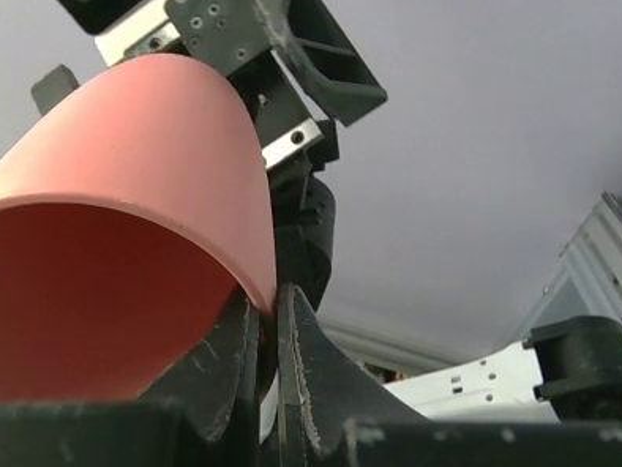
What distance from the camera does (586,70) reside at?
0.656m

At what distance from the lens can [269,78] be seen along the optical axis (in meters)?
0.284

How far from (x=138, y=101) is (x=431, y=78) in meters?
0.556

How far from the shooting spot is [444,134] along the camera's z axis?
0.703 meters

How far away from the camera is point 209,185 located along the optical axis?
0.133 m

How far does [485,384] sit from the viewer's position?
49.9 cm

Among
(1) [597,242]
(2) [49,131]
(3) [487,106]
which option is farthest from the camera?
(1) [597,242]

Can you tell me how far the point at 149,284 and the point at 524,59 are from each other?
0.572 metres

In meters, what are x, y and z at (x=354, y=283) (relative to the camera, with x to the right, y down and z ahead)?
(0.056, 0.065, 0.827)

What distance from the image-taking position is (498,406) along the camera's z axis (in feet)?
1.580

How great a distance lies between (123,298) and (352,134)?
55.0 centimetres

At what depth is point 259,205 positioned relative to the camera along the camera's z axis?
154mm

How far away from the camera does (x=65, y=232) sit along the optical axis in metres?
0.174

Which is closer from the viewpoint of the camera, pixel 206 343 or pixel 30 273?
pixel 206 343

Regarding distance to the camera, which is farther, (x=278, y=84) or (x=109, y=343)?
(x=278, y=84)

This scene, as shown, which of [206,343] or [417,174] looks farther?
[417,174]

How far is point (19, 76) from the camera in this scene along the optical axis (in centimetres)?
67.9

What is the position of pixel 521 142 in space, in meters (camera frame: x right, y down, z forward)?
(0.234, -0.102, 0.705)

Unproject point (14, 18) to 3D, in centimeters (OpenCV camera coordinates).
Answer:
(-31.8, -23.2, 64.3)

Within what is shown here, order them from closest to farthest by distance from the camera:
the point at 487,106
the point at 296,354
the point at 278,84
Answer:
the point at 296,354, the point at 278,84, the point at 487,106

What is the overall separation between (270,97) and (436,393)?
323 millimetres

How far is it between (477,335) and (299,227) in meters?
0.572

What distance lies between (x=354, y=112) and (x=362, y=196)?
512 mm
